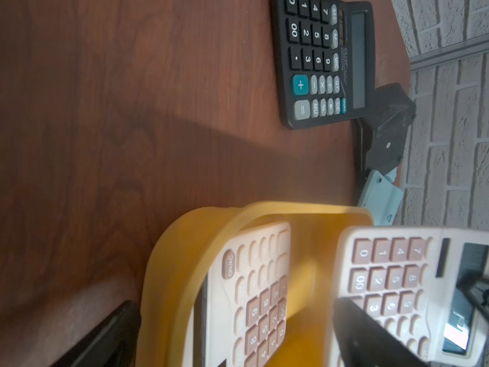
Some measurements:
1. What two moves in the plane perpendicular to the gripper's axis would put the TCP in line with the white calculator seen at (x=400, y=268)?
right: 13.0 cm / down: 3.9 cm
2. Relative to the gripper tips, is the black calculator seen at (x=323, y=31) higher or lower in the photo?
higher
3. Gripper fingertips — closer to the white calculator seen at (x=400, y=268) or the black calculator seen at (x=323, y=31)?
white calculator
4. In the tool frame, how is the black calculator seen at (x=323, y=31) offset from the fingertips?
right: 8.5 cm / up: 12.7 cm / forward: 18.7 cm
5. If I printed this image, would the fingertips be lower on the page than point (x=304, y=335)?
no
